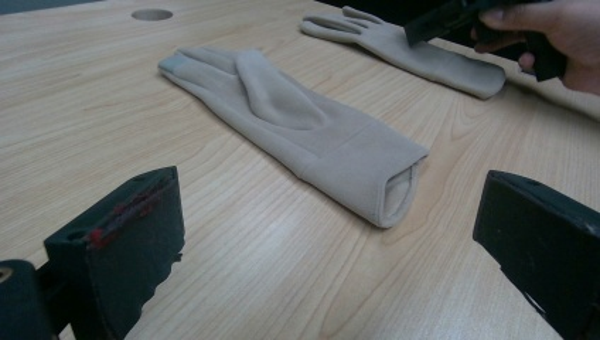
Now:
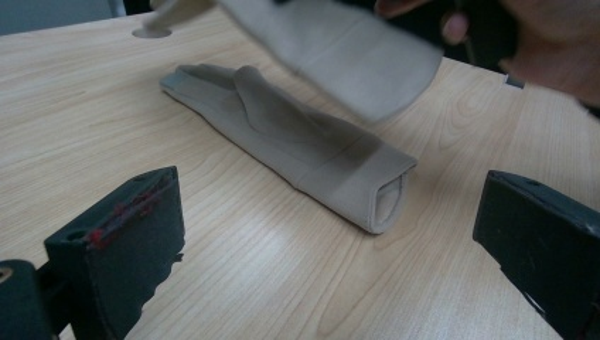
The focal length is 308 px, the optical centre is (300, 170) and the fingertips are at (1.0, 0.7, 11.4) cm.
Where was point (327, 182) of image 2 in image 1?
[333, 172]
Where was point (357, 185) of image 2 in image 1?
[364, 176]
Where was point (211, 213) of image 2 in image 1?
[209, 203]
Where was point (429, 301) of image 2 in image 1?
[441, 301]
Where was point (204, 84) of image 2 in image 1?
[205, 68]
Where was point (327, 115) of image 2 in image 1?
[334, 101]
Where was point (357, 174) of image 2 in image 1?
[364, 165]
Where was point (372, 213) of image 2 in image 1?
[381, 206]
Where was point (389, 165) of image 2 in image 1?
[399, 155]
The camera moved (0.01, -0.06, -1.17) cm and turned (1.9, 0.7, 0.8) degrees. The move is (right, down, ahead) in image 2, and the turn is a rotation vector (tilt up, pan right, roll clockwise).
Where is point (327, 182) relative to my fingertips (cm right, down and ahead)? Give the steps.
Match in image 1: (333, 172)
Lens distortion: small
Without the rotation = (333, 172) rotated by (-1.9, -0.7, -0.8) degrees = (329, 182)
Parallax in x = 329 - 327 = 2 px, too small to triangulate
Depth by eye: about 20.2 cm
Right of the camera = (x - centre x) * depth / focal length = (327 - 300) * 20.2 / 308 = 1.8 cm
Down from the camera = (y - centre y) * depth / focal length = (182 - 170) * 20.2 / 308 = 0.8 cm
From the fingertips = (right, down, depth) - fingertips = (1.8, 0.8, 20.2) - (1.0, 0.7, 11.4) = (0.8, 0.1, 8.8) cm
Between the fingers? no
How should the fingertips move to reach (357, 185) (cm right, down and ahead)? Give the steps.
Match in image 1: (364, 176)
Lens distortion: small
Without the rotation = (364, 176) rotated by (-1.9, -0.7, -0.8) degrees = (360, 185)
Parallax in x = 360 - 357 = 3 px, too small to triangulate
Depth by eye: about 19.7 cm
Right of the camera = (x - centre x) * depth / focal length = (357 - 300) * 19.7 / 308 = 3.6 cm
Down from the camera = (y - centre y) * depth / focal length = (185 - 170) * 19.7 / 308 = 1.0 cm
From the fingertips = (right, down, depth) - fingertips = (3.6, 1.0, 19.7) - (1.0, 0.7, 11.4) = (2.6, 0.3, 8.3) cm
Between the fingers? no
